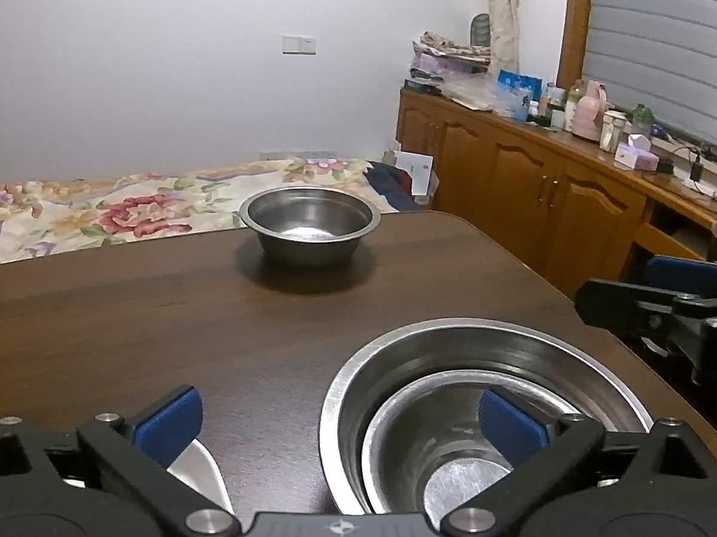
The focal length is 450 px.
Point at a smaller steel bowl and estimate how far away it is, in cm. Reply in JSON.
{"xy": [304, 225], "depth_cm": 44.4}
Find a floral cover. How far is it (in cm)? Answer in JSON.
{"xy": [9, 222], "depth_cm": 91.8}
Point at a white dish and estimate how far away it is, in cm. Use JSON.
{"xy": [195, 465], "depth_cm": 18.1}
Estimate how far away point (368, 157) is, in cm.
232.2
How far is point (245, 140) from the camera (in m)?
2.032
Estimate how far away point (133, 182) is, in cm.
123.6
